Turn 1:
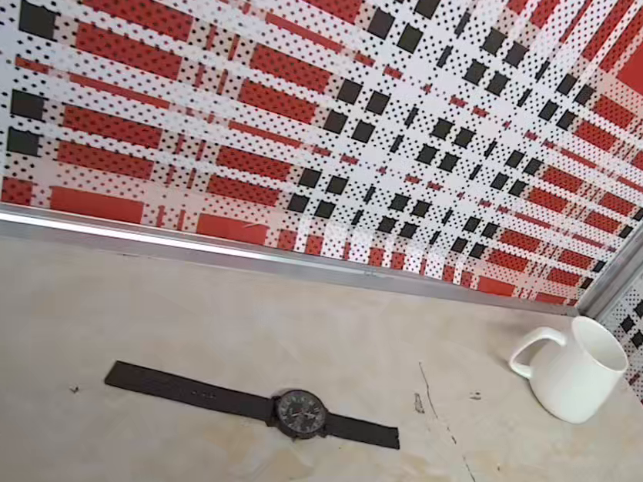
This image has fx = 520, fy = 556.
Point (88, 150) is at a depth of 535 millimetres.
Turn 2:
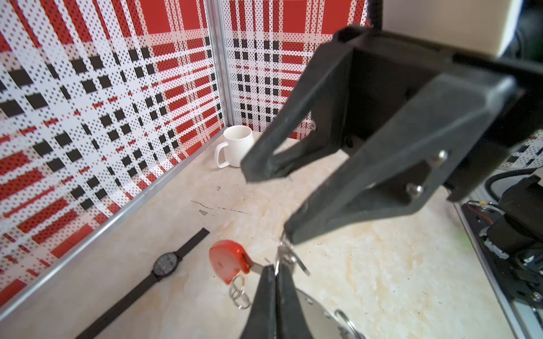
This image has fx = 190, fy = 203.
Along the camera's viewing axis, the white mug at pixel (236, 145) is 514 millimetres out.
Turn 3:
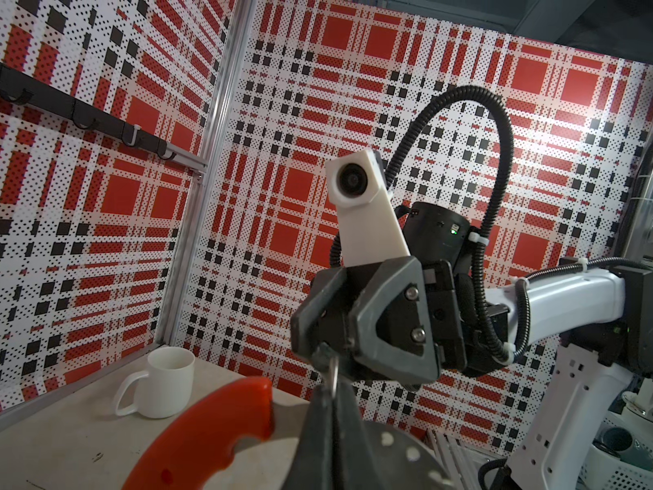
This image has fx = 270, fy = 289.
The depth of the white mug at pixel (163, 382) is 493 millimetres.
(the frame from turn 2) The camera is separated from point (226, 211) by 441 millimetres.
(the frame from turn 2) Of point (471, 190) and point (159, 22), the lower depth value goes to point (471, 190).
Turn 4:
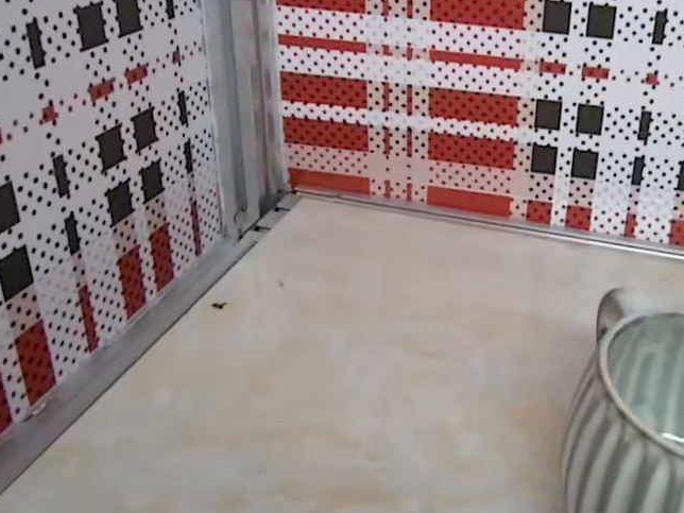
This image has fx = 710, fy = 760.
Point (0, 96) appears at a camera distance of 387 millimetres.
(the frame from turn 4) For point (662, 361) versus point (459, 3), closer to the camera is point (662, 361).
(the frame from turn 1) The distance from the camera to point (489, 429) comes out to 493 millimetres.
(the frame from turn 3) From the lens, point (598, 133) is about 618 millimetres away.
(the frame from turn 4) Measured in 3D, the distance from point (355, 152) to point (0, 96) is 253 millimetres.
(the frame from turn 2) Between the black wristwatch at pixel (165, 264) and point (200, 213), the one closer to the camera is the black wristwatch at pixel (165, 264).
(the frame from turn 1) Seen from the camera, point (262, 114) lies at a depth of 531 millimetres.
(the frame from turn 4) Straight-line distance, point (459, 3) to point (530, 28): 53 millimetres.
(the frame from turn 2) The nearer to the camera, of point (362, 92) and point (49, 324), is point (362, 92).
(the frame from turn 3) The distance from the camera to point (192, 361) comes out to 534 millimetres.
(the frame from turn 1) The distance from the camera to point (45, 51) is 476 millimetres.
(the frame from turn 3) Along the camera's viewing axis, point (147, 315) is 715 millimetres out.
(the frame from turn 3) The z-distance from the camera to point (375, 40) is 684 millimetres.
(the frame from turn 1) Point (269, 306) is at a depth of 521 millimetres.
